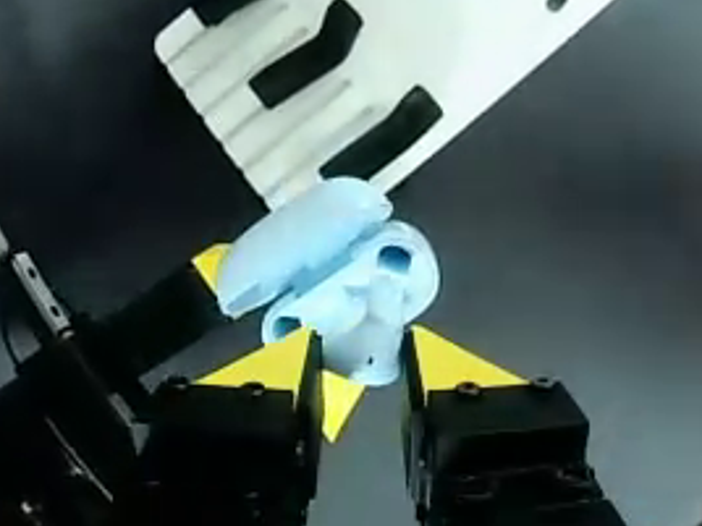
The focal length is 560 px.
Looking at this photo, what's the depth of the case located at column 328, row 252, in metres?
Somewhere near 0.137 m.
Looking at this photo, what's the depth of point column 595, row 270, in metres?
Somewhere near 0.298 m.
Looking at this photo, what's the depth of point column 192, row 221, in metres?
Somewhere near 0.322 m.
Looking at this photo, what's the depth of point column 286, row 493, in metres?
Somewhere near 0.078 m.
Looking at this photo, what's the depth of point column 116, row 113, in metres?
Somewhere near 0.319 m.
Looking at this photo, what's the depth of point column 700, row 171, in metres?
Somewhere near 0.283 m.
